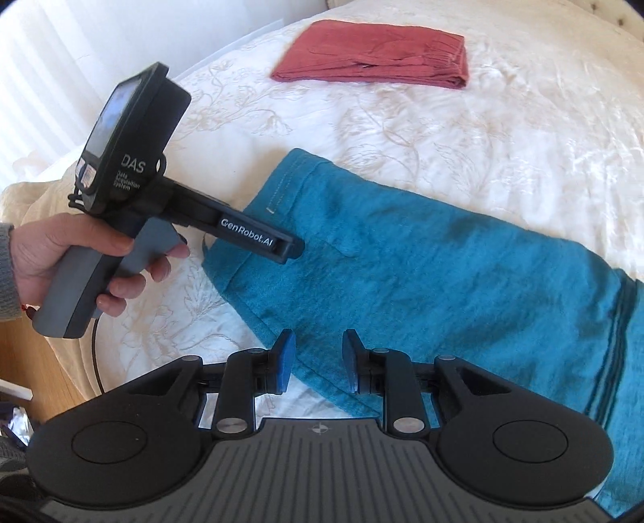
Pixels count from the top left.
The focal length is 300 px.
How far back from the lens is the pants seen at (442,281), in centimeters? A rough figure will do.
~21 centimeters
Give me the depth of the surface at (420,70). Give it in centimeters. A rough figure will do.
~35 centimeters
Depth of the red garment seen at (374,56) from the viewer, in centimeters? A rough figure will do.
~37 centimeters
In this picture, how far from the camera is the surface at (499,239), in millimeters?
~208 millimeters
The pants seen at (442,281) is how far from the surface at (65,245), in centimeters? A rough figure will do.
~27 centimeters
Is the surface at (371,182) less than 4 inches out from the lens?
No
